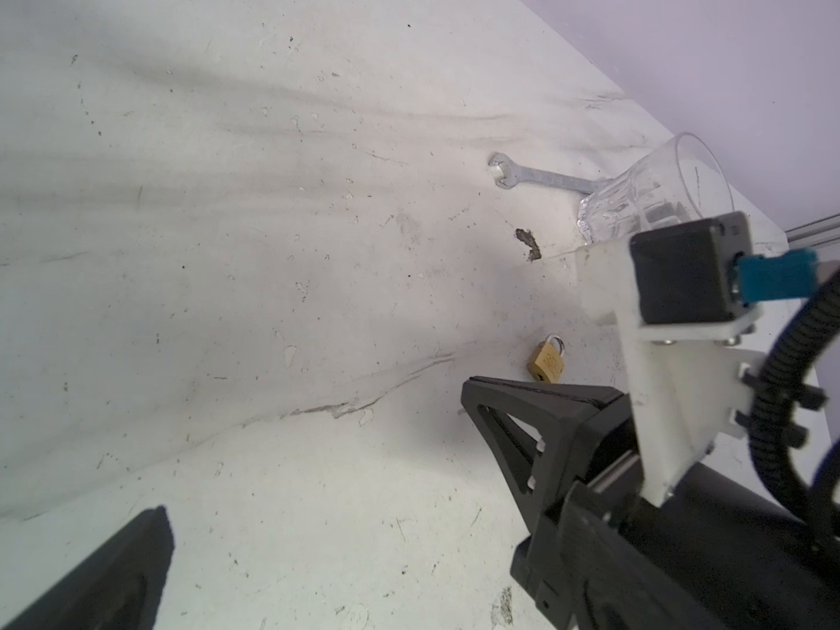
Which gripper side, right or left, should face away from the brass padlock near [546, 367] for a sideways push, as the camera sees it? left
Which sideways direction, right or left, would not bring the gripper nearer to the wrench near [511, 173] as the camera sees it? left
